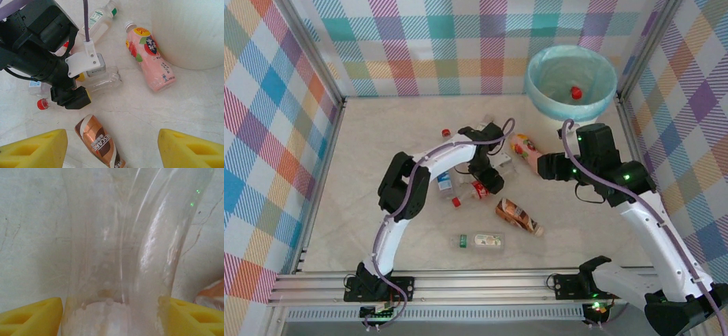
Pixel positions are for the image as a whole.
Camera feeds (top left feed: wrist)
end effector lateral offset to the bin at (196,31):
5.2 inches to the right
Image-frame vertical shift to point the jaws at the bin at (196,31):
up
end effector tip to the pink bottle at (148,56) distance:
10.6 inches
